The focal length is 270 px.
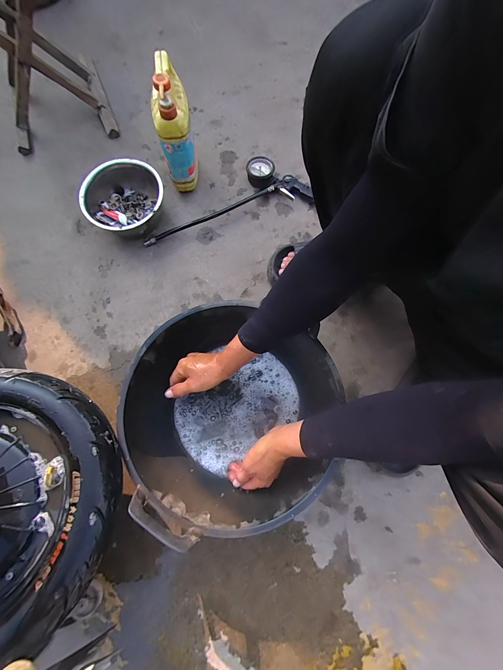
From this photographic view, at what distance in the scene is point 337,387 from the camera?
1.538 feet

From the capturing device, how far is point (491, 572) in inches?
20.07

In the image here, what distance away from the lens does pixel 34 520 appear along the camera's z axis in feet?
1.152

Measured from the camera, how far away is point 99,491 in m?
0.370

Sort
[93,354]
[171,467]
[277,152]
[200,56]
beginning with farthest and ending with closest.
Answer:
[200,56], [277,152], [93,354], [171,467]

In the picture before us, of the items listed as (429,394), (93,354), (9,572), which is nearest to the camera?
(429,394)

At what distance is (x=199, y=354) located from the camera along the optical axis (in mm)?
501

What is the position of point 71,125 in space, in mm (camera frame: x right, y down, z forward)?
(-475, -552, 703)

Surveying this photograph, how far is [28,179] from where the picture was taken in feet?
2.240

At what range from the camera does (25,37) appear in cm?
60.4

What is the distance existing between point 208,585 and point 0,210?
0.954 metres

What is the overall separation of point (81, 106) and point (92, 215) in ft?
1.168

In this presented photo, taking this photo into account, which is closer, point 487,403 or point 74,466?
point 487,403

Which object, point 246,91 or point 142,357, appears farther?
point 246,91

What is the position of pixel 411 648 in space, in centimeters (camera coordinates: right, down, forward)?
(29.3, 57.3, 48.8)

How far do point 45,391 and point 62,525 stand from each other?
0.182 meters

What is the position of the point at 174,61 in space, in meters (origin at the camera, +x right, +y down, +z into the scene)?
(-0.241, -0.854, 0.832)

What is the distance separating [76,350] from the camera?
598 mm

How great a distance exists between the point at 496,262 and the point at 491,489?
0.195 meters

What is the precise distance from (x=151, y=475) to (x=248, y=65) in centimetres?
115.1

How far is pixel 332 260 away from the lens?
1.113 ft

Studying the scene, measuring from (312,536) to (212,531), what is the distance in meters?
0.236

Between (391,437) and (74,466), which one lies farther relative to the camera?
(74,466)
